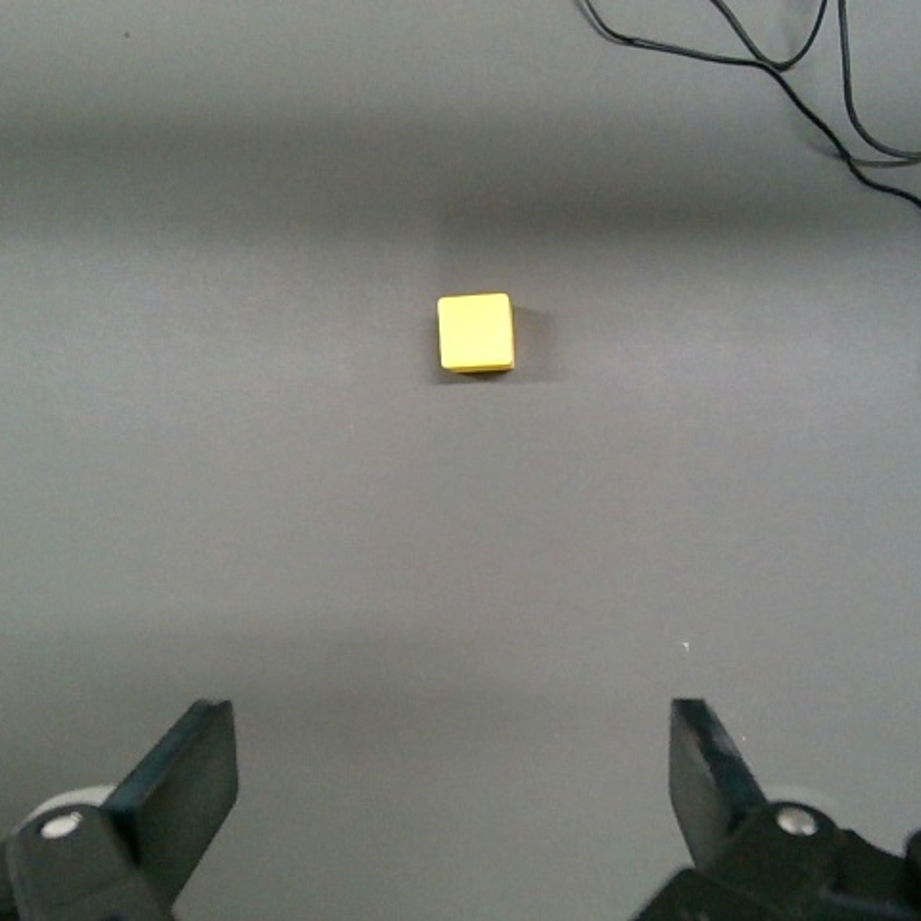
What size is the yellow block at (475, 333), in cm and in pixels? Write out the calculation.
Real size ≈ 5.3 cm
Opposite edges: (475, 296), (475, 371)
Size in the image = 371 - 296 = 75 px
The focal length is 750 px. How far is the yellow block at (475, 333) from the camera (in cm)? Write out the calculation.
Depth = focal length × real size / size in the image = 750 × 5.3 / 75 = 53.0 cm
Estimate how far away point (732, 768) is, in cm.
12.1
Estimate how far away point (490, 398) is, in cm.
56.9
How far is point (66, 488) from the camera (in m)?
0.60
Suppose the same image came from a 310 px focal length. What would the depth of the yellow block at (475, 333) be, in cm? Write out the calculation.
Depth = focal length × real size / size in the image = 310 × 5.3 / 75 = 21.9 cm
